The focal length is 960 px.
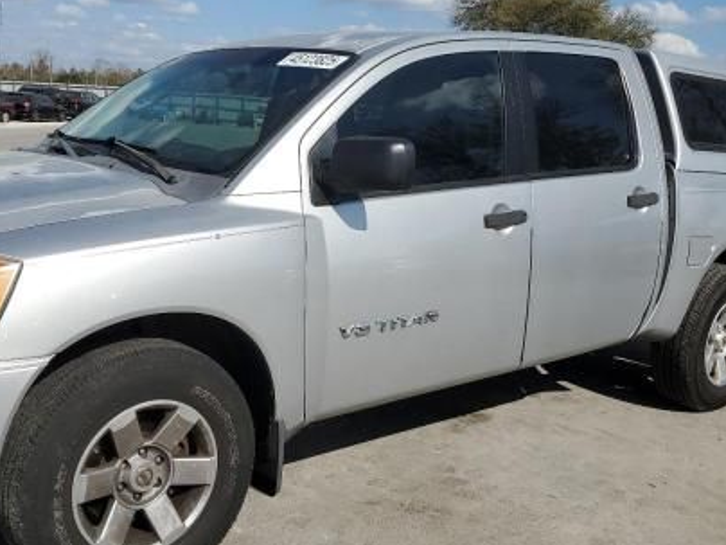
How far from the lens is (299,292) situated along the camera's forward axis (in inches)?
128

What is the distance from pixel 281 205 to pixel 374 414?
6.34 feet

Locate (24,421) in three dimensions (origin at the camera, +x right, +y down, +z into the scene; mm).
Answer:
(-970, 427, 2692)

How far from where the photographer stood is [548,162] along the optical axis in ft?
13.7

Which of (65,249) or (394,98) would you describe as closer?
(65,249)

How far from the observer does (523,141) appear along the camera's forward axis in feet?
13.3

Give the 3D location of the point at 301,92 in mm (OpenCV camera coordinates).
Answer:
(-229, -658, 3532)

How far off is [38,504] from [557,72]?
2889 mm

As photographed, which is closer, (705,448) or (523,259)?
(523,259)

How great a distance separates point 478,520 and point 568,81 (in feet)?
6.50

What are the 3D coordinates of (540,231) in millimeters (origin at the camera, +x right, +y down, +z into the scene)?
(732, -170, 4038)

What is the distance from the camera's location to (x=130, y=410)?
286cm

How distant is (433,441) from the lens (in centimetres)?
459

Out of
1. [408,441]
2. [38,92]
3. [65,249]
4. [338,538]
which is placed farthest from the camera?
[38,92]

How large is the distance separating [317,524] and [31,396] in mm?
1373

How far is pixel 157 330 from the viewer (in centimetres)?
312

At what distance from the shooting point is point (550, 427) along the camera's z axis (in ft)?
16.1

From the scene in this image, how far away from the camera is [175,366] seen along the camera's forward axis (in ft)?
9.65

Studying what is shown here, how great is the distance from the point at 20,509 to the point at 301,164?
57.0 inches

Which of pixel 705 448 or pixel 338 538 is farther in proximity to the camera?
pixel 705 448

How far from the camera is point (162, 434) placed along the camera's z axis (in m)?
2.98

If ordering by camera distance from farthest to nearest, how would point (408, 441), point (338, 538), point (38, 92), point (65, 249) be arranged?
point (38, 92), point (408, 441), point (338, 538), point (65, 249)

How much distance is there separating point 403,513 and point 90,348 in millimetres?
1531
